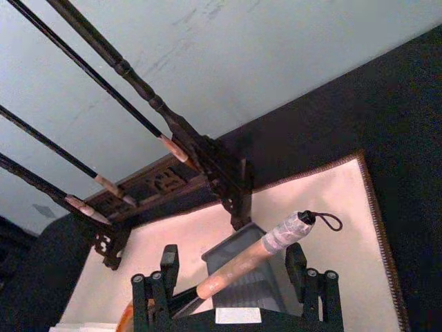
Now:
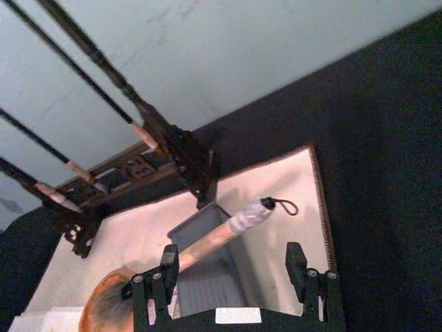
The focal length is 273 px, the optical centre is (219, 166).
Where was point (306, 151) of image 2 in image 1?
[355, 161]
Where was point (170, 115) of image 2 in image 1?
[198, 120]
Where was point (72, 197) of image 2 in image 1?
[101, 210]
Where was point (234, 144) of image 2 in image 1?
[268, 150]
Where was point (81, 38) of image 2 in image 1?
[105, 48]
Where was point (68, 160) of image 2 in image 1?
[95, 174]
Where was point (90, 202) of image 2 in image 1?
[119, 214]
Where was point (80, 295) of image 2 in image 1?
[113, 309]
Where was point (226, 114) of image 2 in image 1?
[257, 117]
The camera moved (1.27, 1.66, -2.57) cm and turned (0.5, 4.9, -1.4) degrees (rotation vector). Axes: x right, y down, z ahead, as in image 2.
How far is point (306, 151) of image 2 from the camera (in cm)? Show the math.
Same point in image 1: (355, 161)
Lens distortion: small
Corrected for the turn = (355, 161) rotated by (-0.5, -4.9, 1.4) degrees = (327, 166)
Disparity in x = 327 − 306 = 21 px
Pixels from centre = 327 − 219 = 108 px
Depth = (focal length × move right − pixels from centre × move ahead) / disparity = (273 × 1.27 − 108 × (-2.57)) / 21 = (346.71 − (-277.56)) / 21 = 624.27 / 21 = 29.7 cm
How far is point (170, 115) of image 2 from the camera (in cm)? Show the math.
Same point in image 1: (198, 120)
Lens distortion: small
Corrected for the turn = (198, 120) rotated by (-0.5, -4.9, 1.4) degrees = (175, 121)
Disparity in y = 121 − 115 = 6 px, too small to triangulate
Depth by eye ≈ 49.8 cm
